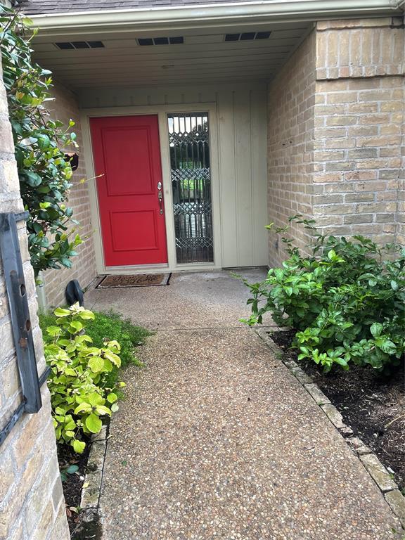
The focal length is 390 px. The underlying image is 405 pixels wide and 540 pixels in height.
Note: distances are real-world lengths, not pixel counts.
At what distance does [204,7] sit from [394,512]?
11.7 feet

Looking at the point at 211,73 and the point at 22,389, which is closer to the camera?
the point at 22,389

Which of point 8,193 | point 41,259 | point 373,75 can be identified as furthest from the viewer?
point 373,75

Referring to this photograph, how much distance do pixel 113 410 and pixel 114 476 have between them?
470mm

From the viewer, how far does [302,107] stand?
148 inches

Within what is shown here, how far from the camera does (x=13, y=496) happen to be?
1.07m

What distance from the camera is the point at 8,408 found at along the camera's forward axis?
3.53 feet

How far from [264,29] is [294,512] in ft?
11.7

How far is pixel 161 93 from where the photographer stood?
5184mm

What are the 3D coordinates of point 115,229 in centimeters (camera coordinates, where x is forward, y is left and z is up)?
(566, 126, 58)

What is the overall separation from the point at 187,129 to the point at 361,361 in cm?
399

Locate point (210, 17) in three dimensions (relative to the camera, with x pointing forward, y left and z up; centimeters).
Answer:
(318, -7, 205)

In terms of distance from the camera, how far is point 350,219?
11.7ft

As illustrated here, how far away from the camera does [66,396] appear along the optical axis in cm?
215

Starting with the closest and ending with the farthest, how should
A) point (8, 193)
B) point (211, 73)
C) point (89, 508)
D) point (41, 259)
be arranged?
point (8, 193) → point (89, 508) → point (41, 259) → point (211, 73)

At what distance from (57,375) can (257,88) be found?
14.8ft

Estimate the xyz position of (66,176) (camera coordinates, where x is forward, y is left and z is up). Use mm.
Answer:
(2078, 722, 498)

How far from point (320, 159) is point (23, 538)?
331cm

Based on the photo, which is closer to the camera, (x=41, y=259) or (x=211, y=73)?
(x=41, y=259)

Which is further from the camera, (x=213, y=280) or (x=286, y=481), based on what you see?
(x=213, y=280)

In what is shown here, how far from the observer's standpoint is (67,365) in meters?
2.25

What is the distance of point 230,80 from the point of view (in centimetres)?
502

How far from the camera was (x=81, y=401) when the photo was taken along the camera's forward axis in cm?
210
